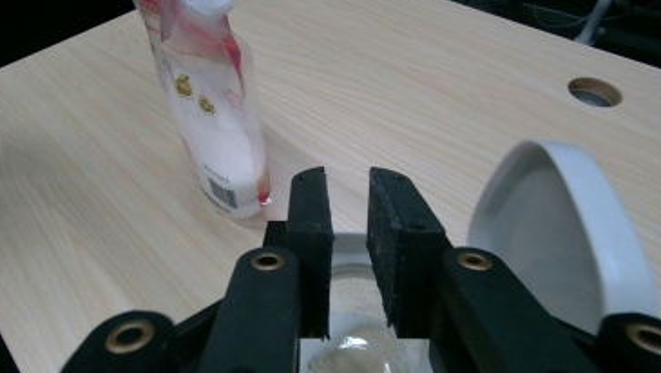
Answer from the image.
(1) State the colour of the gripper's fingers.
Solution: The gripper's fingers are black.
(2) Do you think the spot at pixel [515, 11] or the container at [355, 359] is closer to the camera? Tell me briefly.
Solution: Should be the container at [355, 359].
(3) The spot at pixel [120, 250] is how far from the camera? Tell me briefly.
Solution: About 11.7 in from the camera.
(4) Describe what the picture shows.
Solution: A black gripper with its jaws slightly apart is over a light wood-grain table, with a white and pink package with gold markings and a barcode on the left, a white curved object on the right, and a clear, shiny item beneath the jaws.
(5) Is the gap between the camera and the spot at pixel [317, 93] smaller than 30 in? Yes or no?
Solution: yes
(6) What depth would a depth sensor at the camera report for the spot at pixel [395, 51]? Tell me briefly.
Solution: 18.1 in from the camera.
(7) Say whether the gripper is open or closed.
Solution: Slightly open.
